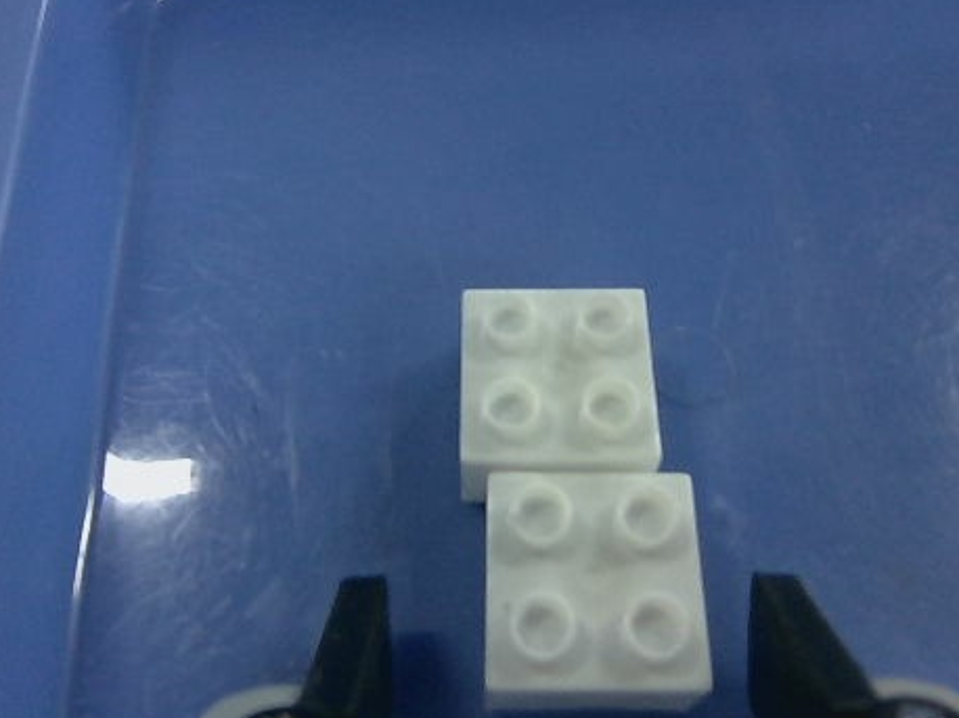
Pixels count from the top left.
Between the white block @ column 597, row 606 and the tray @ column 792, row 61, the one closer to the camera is the white block.
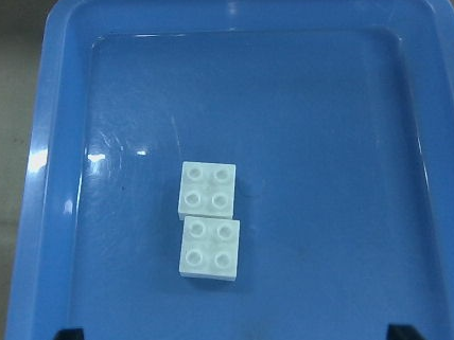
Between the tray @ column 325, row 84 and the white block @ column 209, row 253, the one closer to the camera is the white block.
